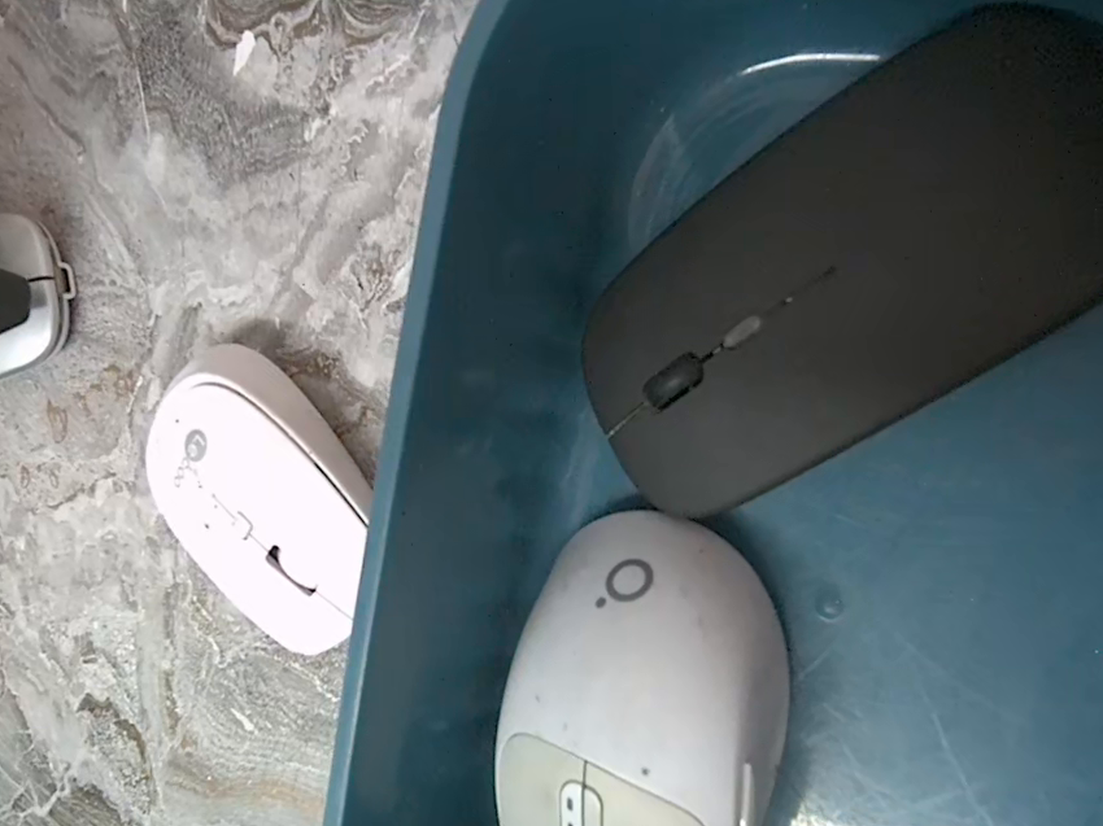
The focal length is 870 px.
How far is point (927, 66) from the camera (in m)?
0.16
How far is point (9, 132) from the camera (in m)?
0.35
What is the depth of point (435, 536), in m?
0.19
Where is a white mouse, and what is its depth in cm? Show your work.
Pixel: (644, 702)
Edges: (500, 718), (773, 782)
Size in the image = sqrt((773 - 500)**2 + (782 - 718)**2) = 280 px
True size ~ 6.3 cm
Depth = focal length * true size / size in the image = 870 * 6.3 / 280 = 19.6 cm
